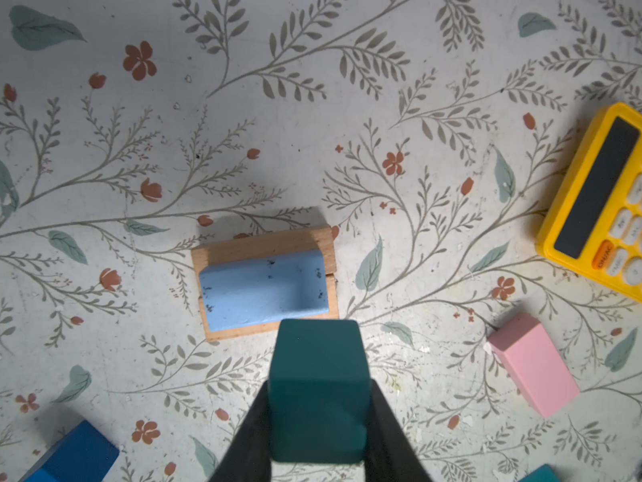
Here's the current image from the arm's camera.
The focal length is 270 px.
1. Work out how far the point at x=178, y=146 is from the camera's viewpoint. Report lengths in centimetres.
About 14.4 centimetres
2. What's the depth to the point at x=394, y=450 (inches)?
About 2.6 inches
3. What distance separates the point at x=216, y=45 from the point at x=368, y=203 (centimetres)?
About 11.2 centimetres
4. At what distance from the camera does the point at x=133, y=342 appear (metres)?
About 0.159 metres
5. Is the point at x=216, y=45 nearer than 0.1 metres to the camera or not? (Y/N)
N
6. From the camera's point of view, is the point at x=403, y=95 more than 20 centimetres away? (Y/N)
N
